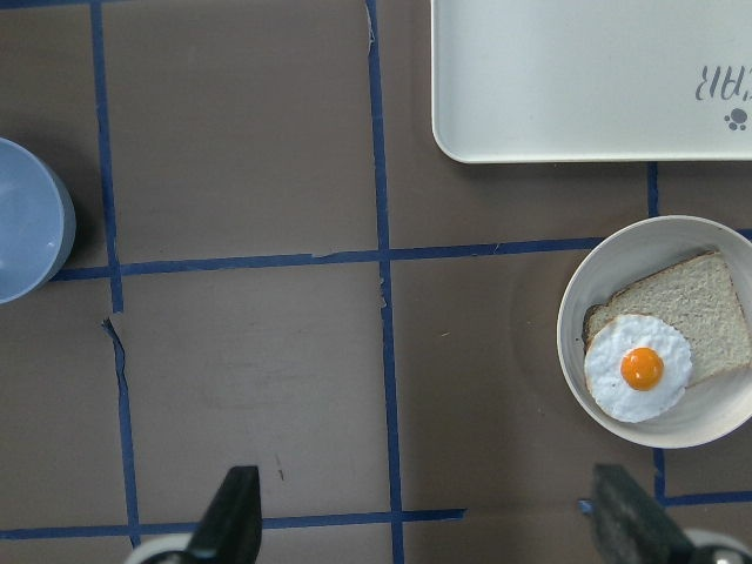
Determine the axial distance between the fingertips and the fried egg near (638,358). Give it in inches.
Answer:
About 11.6 inches.
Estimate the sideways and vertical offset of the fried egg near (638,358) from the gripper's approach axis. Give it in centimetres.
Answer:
Go 20.3 centimetres to the right and 3.9 centimetres down.
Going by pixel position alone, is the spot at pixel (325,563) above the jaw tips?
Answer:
No.
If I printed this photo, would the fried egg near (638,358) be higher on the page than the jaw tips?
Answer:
Yes.
